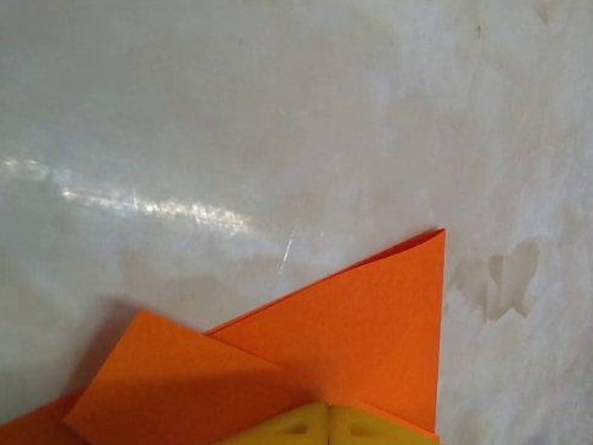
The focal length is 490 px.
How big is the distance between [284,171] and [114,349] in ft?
0.115

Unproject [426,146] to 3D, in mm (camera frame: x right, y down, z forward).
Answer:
(27, -16, 101)

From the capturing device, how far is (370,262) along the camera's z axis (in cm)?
9.4

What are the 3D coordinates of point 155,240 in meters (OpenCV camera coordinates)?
(-0.018, 0.002, 0.063)

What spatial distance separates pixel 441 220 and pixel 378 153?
3.0cm

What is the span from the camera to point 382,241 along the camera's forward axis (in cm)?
9.6

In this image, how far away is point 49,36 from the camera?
0.051 m

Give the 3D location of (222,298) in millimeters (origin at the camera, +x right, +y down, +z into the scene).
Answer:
(-11, 11, 72)

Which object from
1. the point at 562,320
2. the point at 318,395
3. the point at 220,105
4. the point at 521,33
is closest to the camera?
the point at 220,105

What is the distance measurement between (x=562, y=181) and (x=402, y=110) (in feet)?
0.330

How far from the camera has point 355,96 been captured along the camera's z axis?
8.3cm

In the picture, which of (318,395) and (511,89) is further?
(511,89)

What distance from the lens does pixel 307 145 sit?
0.078m

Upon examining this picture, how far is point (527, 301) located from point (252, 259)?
125 millimetres

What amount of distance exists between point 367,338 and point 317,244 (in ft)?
0.084

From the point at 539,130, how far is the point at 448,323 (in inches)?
2.55

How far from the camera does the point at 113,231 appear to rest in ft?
0.193

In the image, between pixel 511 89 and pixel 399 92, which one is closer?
pixel 399 92

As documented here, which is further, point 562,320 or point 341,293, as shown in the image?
point 562,320

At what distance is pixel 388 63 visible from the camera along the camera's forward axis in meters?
0.088

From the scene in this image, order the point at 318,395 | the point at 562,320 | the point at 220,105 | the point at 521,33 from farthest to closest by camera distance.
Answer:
the point at 562,320 → the point at 521,33 → the point at 318,395 → the point at 220,105

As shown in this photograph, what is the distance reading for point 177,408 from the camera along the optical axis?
6.8 cm

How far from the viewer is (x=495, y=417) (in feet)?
0.536
